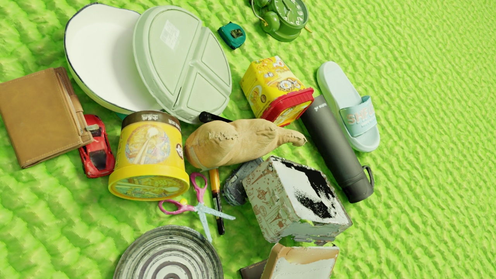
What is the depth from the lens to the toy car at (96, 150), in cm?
56.3
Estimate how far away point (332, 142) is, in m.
0.76
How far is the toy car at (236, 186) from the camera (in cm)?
67.3
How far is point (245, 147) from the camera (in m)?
0.59
